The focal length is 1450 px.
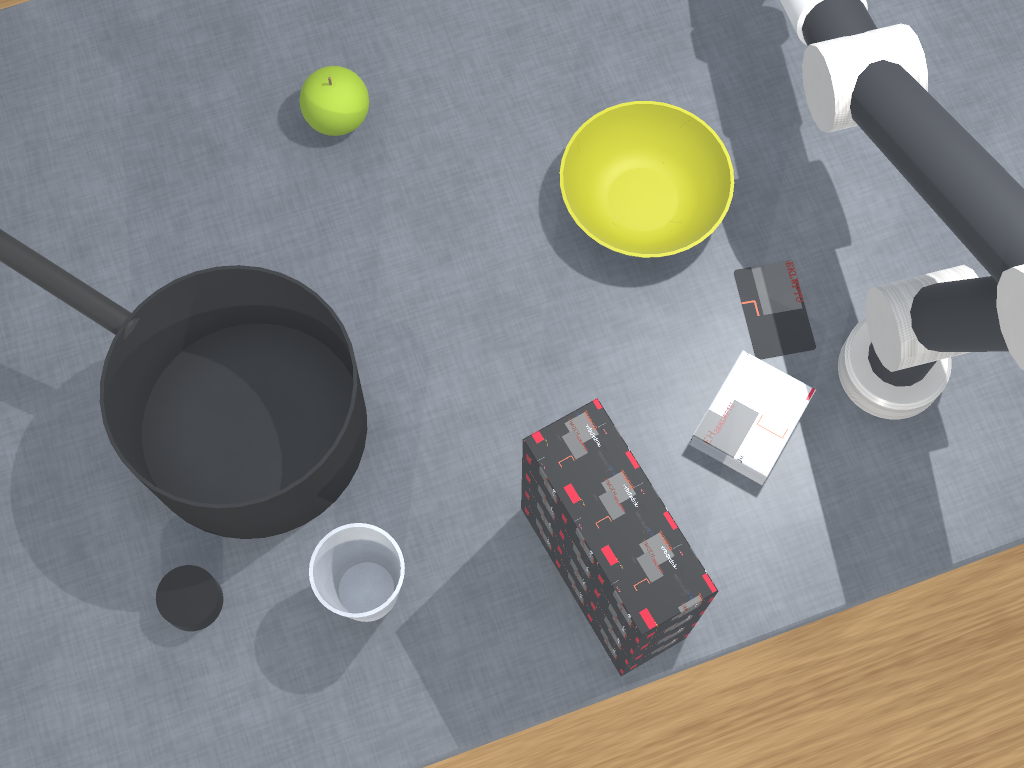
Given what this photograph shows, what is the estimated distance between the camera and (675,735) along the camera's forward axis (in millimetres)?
2060

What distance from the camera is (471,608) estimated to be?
1188 millimetres

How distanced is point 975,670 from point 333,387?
1245 mm

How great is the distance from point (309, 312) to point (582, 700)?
38.7 centimetres

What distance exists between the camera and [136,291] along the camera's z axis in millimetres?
1280

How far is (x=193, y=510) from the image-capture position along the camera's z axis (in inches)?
44.12

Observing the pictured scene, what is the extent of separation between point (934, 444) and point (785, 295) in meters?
0.18

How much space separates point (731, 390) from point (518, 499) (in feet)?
0.66

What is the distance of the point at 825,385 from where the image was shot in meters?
1.25

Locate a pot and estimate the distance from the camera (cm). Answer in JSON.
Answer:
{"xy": [224, 393], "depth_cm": 124.5}

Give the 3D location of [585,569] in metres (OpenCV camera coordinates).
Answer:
(0.054, 0.135, 1.062)

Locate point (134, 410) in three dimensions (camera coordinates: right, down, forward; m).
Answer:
(-0.314, 0.022, 1.212)

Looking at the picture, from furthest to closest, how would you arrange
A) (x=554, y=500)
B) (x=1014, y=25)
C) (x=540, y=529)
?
(x=1014, y=25) > (x=540, y=529) > (x=554, y=500)

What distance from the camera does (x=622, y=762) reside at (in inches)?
80.64

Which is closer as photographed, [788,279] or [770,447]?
[770,447]

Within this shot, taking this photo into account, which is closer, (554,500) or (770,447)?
(554,500)

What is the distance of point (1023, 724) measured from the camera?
6.777ft

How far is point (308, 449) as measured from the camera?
1228 mm

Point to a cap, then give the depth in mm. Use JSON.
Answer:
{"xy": [189, 598], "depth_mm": 1167}
